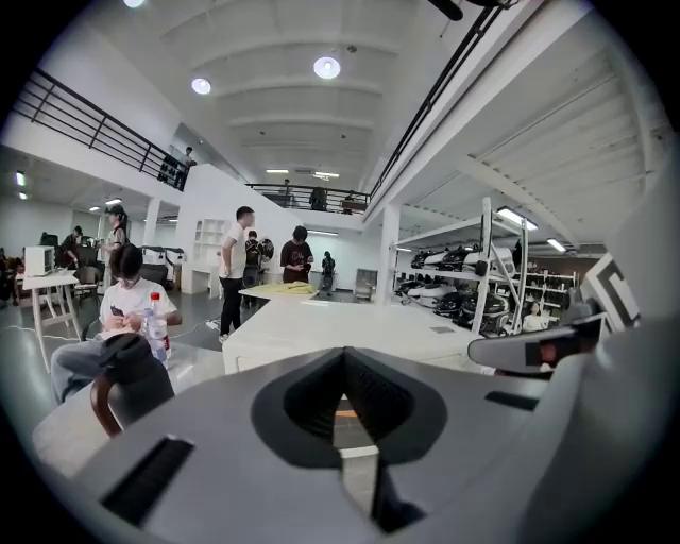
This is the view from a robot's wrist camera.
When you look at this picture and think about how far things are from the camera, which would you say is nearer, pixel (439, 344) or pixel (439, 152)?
Pixel (439, 344) is closer.
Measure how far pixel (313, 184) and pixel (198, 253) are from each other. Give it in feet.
I'd say 15.3 ft.
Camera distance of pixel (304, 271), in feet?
Looks like 7.0 ft.
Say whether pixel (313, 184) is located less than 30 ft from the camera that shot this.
Yes.
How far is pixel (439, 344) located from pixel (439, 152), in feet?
I'd say 6.2 ft.
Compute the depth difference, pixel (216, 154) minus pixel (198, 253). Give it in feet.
2.4 ft, approximately.
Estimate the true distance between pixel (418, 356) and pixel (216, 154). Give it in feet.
roughly 23.1 ft
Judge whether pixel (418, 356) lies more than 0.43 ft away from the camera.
Yes.
